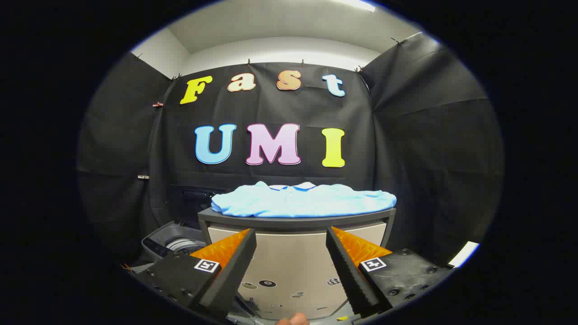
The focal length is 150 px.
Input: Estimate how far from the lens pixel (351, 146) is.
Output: 691 millimetres.
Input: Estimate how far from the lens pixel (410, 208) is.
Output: 569 millimetres.
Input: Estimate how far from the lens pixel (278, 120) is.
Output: 689 millimetres.
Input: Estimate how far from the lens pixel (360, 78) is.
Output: 740 millimetres.
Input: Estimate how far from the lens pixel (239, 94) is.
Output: 698 millimetres.
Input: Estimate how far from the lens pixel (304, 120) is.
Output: 693 millimetres.
